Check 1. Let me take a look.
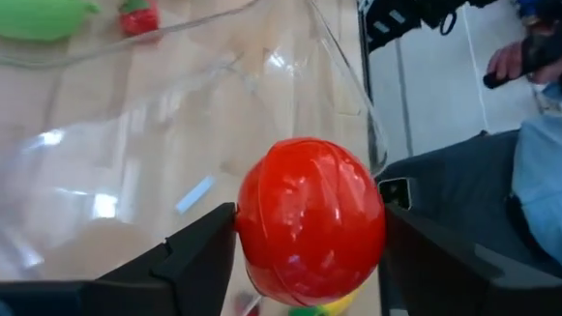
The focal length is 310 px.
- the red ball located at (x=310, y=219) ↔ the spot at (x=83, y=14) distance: 9.0 in.
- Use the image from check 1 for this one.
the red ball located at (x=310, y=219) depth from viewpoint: 3.3 in.
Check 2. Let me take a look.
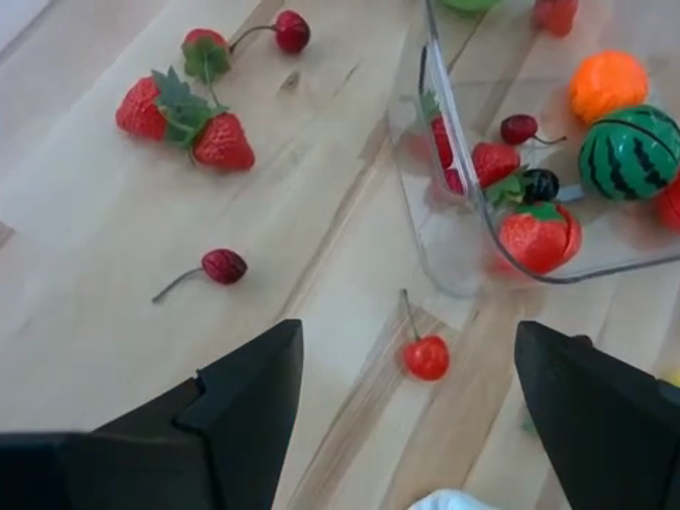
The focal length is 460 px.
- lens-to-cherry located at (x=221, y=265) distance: 9.8 in.
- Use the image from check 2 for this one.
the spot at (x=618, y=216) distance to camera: 12.5 in.
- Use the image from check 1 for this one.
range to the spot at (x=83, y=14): 8.5 in.
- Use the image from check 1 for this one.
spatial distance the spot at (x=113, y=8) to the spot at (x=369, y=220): 10.9 in.
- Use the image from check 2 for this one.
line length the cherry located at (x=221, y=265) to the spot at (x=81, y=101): 5.2 in.
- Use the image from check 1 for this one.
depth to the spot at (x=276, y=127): 13.6 in.
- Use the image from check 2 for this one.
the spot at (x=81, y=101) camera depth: 10.8 in.
